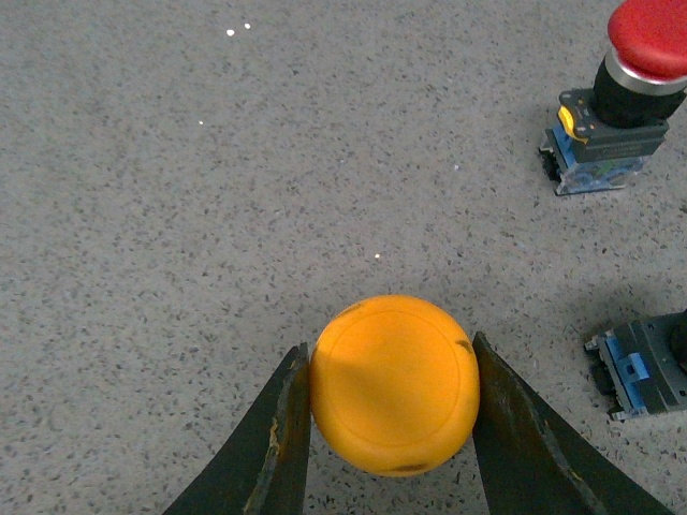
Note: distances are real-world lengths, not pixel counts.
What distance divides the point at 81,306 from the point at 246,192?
9.3 cm

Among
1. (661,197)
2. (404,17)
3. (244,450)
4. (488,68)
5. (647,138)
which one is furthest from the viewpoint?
(404,17)

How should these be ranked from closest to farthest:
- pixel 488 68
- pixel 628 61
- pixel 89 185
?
1. pixel 628 61
2. pixel 89 185
3. pixel 488 68

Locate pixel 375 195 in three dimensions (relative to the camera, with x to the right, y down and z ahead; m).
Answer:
(0.016, -0.034, 0.212)

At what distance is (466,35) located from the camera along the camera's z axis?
0.862 feet

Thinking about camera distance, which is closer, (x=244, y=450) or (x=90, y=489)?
(x=244, y=450)

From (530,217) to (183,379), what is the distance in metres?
0.17

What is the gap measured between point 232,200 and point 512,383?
0.559 ft

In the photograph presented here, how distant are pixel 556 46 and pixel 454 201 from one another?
13.1 centimetres

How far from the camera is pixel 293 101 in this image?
0.806ft

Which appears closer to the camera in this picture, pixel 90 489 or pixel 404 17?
pixel 90 489

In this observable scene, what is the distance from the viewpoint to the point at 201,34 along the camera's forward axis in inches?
11.01

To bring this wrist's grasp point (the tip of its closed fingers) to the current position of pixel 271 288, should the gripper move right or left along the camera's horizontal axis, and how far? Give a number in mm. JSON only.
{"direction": "left", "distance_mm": 41}

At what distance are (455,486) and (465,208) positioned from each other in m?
0.12

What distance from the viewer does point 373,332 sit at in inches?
3.64

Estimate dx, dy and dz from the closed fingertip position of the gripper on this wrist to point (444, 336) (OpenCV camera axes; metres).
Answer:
(0.013, -0.006, -0.011)

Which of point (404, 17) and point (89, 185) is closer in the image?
point (89, 185)

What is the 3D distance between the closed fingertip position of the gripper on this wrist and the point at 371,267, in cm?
9.5

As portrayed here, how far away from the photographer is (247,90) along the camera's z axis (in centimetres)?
25.2

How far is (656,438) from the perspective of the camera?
0.16 m

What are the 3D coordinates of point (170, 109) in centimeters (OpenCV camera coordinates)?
(-10.1, -9.0, 24.9)

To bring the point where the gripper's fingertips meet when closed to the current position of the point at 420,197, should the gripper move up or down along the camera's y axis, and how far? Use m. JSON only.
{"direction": "up", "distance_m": 0.054}

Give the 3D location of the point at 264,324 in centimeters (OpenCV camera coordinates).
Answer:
(-3.4, 2.6, 18.5)

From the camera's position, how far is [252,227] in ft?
0.68

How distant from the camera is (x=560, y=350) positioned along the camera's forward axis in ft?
0.56

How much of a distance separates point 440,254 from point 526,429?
0.423 ft

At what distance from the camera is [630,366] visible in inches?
5.67
